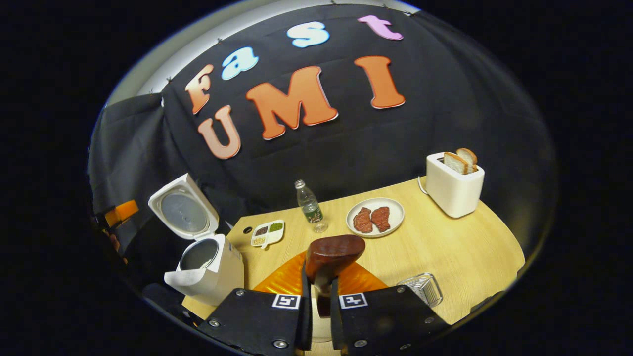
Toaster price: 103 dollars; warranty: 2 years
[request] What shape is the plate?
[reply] Round
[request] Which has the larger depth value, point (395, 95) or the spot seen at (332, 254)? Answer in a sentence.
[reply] Of the two, point (395, 95) and the spot seen at (332, 254), the farther is point (395, 95).
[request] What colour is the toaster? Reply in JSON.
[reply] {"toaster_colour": "white"}
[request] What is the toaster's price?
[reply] The toaster's price is 103 dollars.
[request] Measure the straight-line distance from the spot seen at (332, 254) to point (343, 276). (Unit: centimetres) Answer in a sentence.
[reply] A string stretched from the spot seen at (332, 254) to point (343, 276) would measure 4.1cm.
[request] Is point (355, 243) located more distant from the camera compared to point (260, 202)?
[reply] nope
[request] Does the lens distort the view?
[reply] Yes, strong fisheye distortion
